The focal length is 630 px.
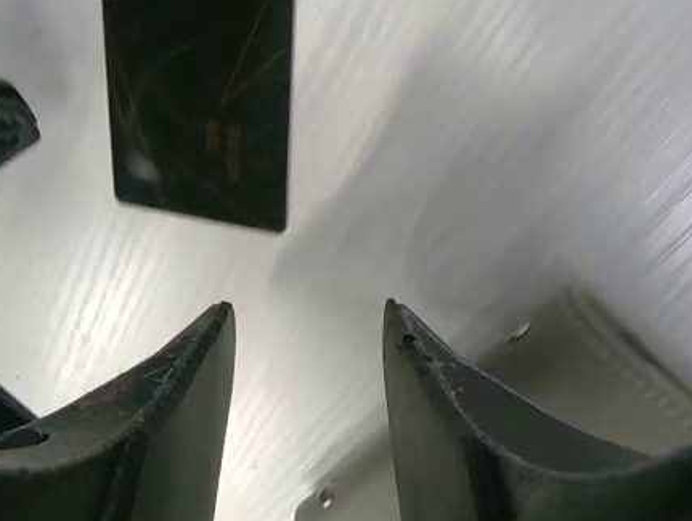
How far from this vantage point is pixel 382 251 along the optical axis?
6.10 inches

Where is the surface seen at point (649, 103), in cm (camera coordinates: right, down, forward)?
(6.0, -3.1, 12.4)

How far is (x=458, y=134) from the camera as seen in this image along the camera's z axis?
0.454 ft

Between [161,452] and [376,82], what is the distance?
94 millimetres

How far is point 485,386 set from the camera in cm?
9.7

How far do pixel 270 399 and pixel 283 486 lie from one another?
3.1cm

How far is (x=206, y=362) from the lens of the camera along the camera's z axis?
107 millimetres

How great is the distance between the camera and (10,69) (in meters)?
0.175

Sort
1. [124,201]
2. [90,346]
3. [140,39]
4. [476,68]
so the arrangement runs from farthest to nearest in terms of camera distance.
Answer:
[90,346] > [124,201] > [140,39] > [476,68]

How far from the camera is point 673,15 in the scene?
11.7 centimetres

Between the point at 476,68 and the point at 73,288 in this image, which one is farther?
the point at 73,288

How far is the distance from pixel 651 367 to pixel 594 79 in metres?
0.060

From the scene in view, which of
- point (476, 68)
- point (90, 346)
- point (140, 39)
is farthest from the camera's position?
point (90, 346)

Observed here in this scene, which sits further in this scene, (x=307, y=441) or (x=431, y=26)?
(x=307, y=441)

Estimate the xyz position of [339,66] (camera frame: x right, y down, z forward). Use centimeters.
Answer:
(-0.2, -4.4, 14.2)

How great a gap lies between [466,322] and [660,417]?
0.045m

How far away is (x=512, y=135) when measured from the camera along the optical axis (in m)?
0.135

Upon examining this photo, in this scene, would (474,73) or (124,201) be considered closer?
(474,73)

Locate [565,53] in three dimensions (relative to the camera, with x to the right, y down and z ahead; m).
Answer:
(0.044, -0.041, 0.125)

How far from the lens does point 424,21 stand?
0.434ft

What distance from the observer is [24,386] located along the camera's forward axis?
0.222 metres

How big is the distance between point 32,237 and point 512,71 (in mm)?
152
